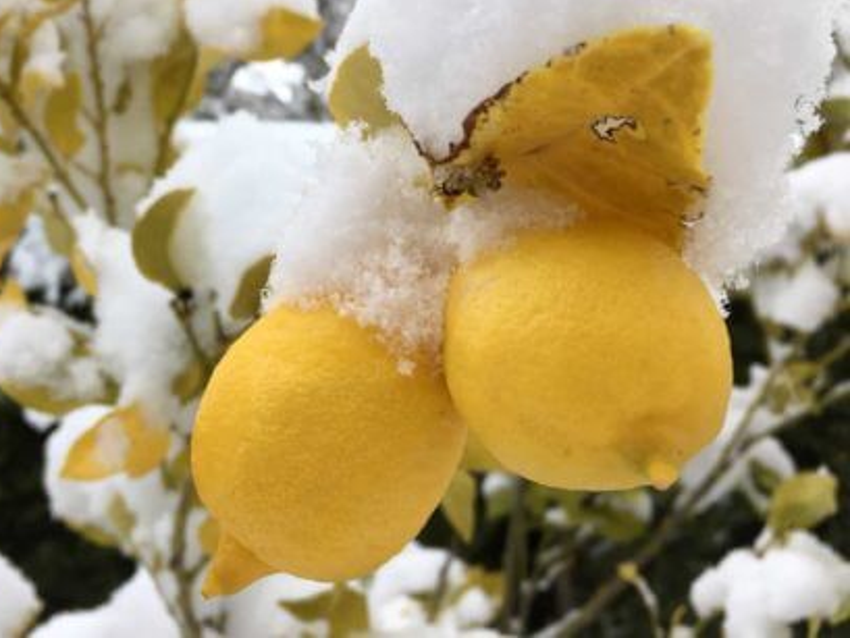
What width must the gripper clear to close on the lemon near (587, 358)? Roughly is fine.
Looks like 7cm.
